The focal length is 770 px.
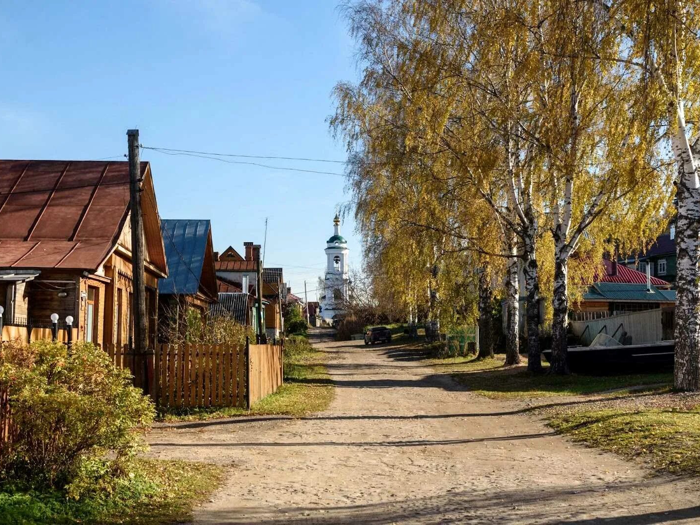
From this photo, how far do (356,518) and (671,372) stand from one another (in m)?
20.6

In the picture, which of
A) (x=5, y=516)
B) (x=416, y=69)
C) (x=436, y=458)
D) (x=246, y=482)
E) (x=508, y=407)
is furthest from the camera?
(x=416, y=69)

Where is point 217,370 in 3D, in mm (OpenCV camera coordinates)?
(-2866, 2336, 16717)

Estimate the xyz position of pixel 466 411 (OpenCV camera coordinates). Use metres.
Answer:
(2.61, 3.35, 17.30)

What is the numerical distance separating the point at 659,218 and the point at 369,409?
10.6m

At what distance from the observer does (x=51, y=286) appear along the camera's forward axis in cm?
1821

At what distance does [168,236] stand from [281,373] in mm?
12526

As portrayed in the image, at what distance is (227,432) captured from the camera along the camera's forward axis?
13951 mm

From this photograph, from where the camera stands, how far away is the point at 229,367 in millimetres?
16752

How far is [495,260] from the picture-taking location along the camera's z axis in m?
28.1

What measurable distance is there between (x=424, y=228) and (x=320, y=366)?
38.7 feet

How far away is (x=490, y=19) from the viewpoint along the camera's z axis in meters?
21.1

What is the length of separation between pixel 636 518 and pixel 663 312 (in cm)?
2431

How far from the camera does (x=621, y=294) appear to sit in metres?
46.6

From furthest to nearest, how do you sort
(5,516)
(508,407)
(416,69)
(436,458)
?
(416,69), (508,407), (436,458), (5,516)

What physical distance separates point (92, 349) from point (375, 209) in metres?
20.5

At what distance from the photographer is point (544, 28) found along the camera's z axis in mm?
21252

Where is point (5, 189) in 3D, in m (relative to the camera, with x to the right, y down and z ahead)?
(-9.78, -2.06, 21.76)

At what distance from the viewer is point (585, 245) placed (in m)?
29.2

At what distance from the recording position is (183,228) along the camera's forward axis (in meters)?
34.2

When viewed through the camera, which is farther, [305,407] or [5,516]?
[305,407]

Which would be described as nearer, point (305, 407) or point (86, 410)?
point (86, 410)

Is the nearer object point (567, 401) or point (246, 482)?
point (246, 482)
